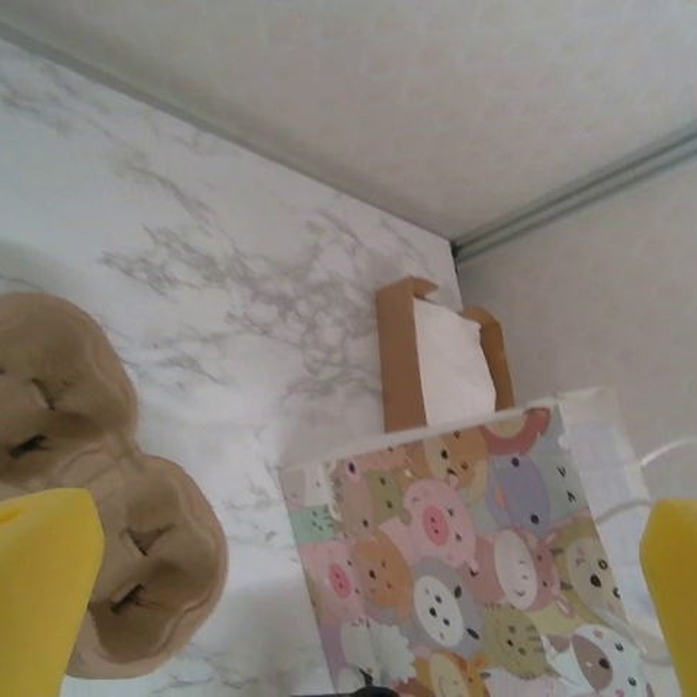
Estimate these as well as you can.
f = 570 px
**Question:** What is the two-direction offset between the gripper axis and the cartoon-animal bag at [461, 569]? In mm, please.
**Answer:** Right by 59 millimeters, down by 249 millimeters

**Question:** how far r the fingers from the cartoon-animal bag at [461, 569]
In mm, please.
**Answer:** Approximately 321 millimeters

